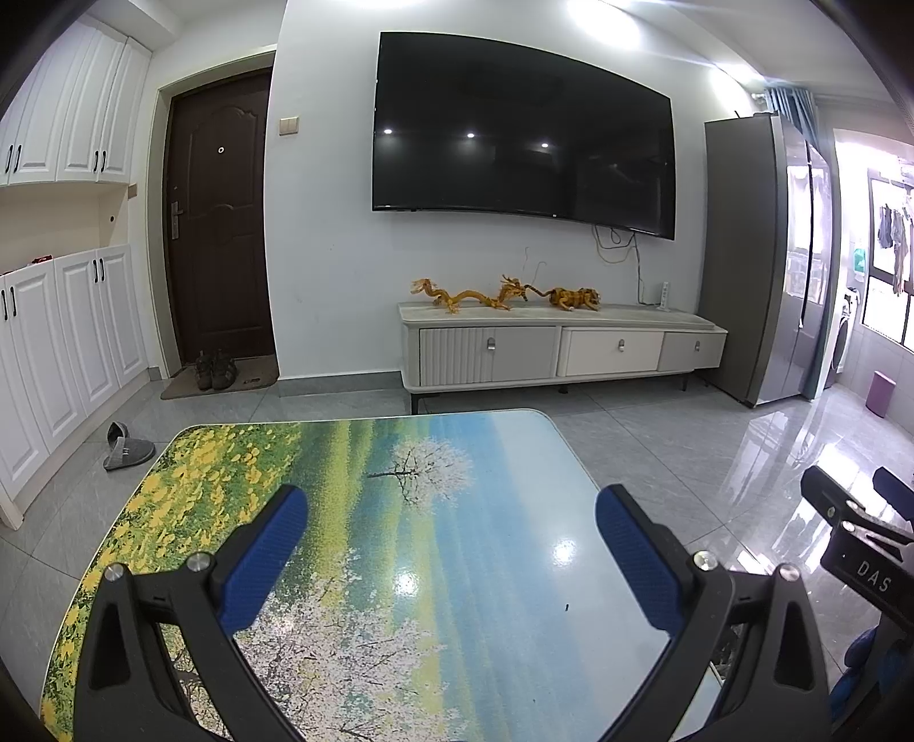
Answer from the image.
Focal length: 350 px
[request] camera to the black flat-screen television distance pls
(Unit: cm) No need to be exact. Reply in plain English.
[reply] Somewhere near 115 cm.
